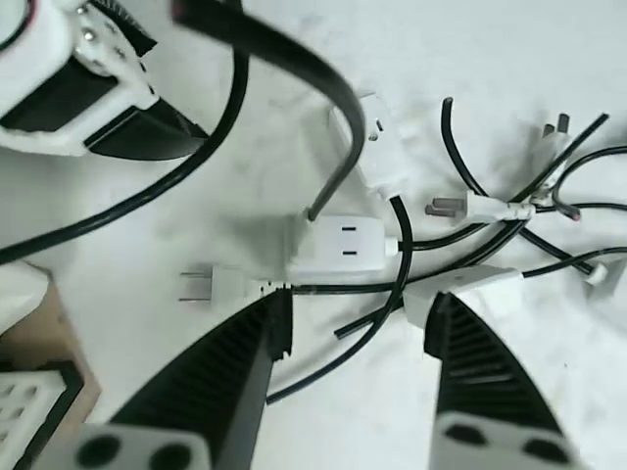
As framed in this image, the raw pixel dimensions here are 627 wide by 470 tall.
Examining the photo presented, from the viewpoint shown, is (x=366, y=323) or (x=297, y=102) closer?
(x=366, y=323)

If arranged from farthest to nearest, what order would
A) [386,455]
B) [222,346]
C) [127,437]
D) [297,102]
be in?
[297,102] > [386,455] > [222,346] > [127,437]

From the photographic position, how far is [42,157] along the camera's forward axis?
0.22m

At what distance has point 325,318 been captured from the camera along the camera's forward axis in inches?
8.49

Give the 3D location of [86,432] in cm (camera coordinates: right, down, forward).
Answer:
(-3.9, 3.3, 7.4)

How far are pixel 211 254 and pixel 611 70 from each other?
25.6cm

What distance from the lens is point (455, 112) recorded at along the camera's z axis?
9.77 inches

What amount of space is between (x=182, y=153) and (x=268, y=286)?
0.07 metres

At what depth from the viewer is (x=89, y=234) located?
0.21 m

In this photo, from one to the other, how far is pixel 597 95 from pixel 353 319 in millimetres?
196

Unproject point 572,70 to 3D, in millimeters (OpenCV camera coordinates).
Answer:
(148, -98, 262)

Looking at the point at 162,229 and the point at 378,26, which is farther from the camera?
the point at 378,26

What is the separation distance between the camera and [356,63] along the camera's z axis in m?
0.25

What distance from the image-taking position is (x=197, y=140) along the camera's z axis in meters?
0.19

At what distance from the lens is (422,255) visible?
0.746 ft

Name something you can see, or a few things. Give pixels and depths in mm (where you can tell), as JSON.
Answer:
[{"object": "black cable", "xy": [285, 59]}, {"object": "outlet socket", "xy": [343, 245], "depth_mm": 213}, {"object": "loose plug", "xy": [229, 284], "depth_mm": 211}]

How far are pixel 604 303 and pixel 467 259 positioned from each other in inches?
2.73

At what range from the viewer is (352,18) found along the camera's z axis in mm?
256
